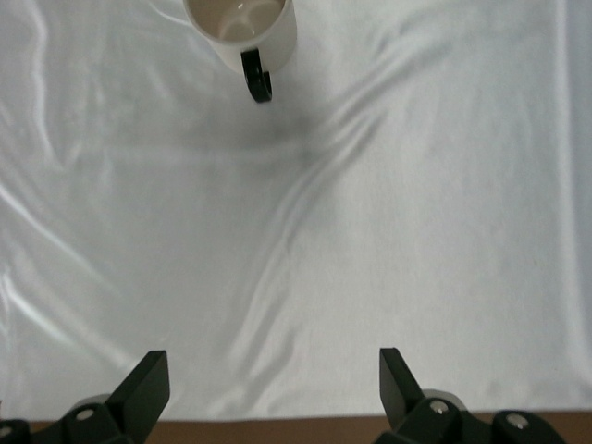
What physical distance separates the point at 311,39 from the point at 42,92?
1.011 feet

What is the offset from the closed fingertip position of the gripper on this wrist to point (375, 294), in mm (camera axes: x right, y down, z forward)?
(91, 14, 209)

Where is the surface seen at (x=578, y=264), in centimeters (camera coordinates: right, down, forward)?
(28.0, 4.1, 35.4)

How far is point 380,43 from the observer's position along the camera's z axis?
365 millimetres

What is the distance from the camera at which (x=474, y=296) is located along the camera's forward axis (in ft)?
1.20

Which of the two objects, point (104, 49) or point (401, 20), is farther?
point (104, 49)

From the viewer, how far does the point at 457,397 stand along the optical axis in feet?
1.21

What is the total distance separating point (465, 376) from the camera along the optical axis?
1.202 feet

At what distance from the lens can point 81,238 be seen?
401 millimetres

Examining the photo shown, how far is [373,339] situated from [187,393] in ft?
0.70

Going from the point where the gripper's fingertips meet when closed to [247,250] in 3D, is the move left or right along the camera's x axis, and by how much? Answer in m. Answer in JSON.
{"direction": "left", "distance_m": 0.043}

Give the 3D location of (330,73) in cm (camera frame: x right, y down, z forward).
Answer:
(3.4, -15.6, 37.0)

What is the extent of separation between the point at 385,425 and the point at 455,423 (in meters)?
0.33

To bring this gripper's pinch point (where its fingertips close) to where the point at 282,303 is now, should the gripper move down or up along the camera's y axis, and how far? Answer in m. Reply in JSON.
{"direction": "down", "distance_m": 0.026}

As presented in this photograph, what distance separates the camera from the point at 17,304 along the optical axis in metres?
0.41

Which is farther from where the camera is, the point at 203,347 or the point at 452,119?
the point at 203,347

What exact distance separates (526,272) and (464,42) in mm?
241

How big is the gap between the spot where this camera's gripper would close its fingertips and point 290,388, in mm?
248

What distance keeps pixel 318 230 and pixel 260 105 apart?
14.6 cm

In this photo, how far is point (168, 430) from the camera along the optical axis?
39.6 cm

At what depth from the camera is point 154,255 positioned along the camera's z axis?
393 mm

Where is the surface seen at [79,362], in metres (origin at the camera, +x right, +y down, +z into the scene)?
(-0.249, 0.158, 0.403)

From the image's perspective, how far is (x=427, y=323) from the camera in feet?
1.21

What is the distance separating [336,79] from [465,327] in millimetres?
289

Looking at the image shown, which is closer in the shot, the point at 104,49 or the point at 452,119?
the point at 452,119
